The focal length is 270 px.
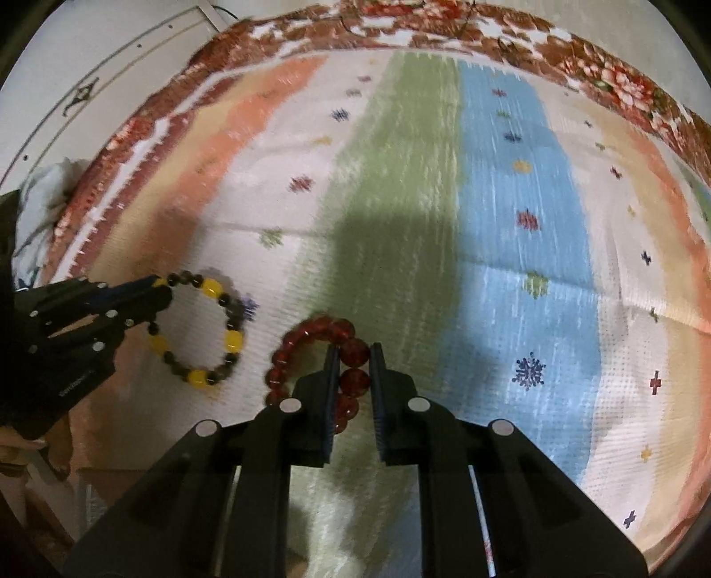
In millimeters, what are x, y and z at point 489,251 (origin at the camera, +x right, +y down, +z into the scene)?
(91, -25, 170)

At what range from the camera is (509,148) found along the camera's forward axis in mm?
212

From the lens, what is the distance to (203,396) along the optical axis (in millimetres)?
151

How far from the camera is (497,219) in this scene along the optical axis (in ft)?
0.59

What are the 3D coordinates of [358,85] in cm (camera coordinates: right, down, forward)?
(0.4, -26.9, 29.0)

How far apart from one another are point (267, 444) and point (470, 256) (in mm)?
161

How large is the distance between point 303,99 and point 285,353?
0.32 m

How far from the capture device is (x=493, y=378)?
0.14 meters

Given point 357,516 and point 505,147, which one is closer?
point 357,516

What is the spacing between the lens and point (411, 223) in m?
0.19

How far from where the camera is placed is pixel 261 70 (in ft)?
1.25

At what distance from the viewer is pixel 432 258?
0.17 m

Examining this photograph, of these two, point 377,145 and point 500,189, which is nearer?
point 500,189

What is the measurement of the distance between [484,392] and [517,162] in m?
0.21

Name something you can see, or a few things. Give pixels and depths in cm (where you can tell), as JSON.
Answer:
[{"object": "cloth", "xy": [511, 200], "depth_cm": 18.6}, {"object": "red bead bracelet", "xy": [293, 343]}]

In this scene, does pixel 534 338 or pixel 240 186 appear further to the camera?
pixel 240 186

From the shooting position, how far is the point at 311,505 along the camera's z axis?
119 millimetres

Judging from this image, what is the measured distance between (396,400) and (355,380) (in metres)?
0.03
